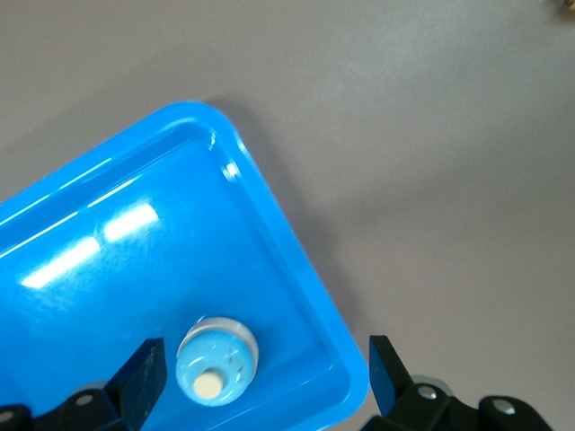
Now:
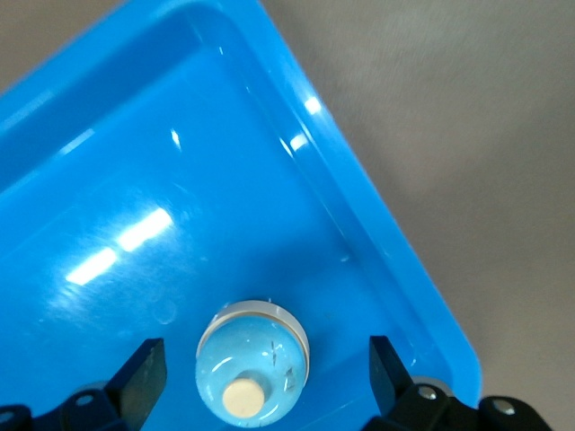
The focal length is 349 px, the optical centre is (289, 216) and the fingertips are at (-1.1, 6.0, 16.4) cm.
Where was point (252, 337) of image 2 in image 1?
[217, 344]
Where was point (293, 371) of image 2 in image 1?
[243, 369]
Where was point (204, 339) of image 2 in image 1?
[183, 343]
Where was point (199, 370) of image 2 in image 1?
[179, 365]
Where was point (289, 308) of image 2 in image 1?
[246, 323]
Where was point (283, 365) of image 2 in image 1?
[236, 364]
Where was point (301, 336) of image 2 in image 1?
[252, 344]
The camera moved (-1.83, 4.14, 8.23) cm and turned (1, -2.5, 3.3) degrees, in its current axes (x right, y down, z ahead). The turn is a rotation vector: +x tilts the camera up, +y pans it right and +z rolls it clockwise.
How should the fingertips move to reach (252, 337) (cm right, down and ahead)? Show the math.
In image 1: (217, 344)
Lens distortion: small, but the shift is too small to rely on once the turn is undone
Estimated depth ≈ 17.7 cm
Right of the camera = (x − centre x) × depth / focal length = (252 − 289) × 17.7 / 349 = -1.9 cm
Down from the camera = (y − centre y) × depth / focal length = (337 − 216) × 17.7 / 349 = 6.1 cm
From the fingertips = (right, down, depth) − fingertips = (-1.9, 6.1, 17.7) − (-1.1, 6.0, 16.4) = (-0.8, 0.1, 1.3) cm
Between the fingers? maybe
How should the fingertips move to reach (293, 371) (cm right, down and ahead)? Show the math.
In image 1: (243, 369)
Lens distortion: small
Corrected for the turn = (243, 369) rotated by (-1, 2.5, -3.3) degrees = (267, 378)
Parallax in x = 267 − 293 = -26 px
Pixels from centre = 267 − 289 = -22 px
Depth = (focal length × move right − pixels from centre × move ahead) / parallax = (349 × (-1.83) − (-22) × 8.23) / (-26) = (-638.67 − (-181.06)) / (-26) = -457.61 / (-26) = 17.6 cm
Right of the camera = (x − centre x) × depth / focal length = (293 − 289) × 17.6 / 349 = 0.2 cm
Down from the camera = (y − centre y) × depth / focal length = (371 − 216) × 17.6 / 349 = 7.8 cm
From the fingertips = (right, down, depth) − fingertips = (0.2, 7.8, 17.6) − (-1.1, 6.0, 16.4) = (1.3, 1.8, 1.2) cm
Between the fingers? no
